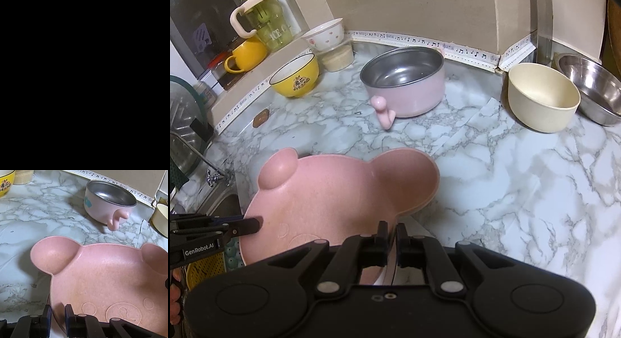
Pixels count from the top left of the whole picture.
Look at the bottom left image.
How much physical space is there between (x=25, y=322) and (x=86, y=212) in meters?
0.31

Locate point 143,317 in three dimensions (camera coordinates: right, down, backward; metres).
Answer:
(0.085, 0.084, -0.191)

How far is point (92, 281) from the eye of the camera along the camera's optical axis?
0.673 ft

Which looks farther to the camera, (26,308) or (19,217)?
(19,217)

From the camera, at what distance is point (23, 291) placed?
0.691 feet

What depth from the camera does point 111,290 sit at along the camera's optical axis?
0.675ft

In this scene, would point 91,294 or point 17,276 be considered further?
point 17,276

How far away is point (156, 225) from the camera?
0.41m

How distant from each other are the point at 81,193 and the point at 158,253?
0.983 feet

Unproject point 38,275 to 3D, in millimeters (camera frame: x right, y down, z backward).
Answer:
(-71, 34, -234)

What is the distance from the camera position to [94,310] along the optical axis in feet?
0.59

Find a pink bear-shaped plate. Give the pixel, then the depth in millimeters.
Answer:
(111, 282), 214 millimeters

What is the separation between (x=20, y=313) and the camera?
188mm

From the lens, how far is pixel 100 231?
34.4 centimetres

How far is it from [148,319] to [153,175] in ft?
1.16

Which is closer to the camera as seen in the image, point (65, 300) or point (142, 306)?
point (65, 300)

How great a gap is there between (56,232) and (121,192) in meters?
0.21

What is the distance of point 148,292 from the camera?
215 millimetres
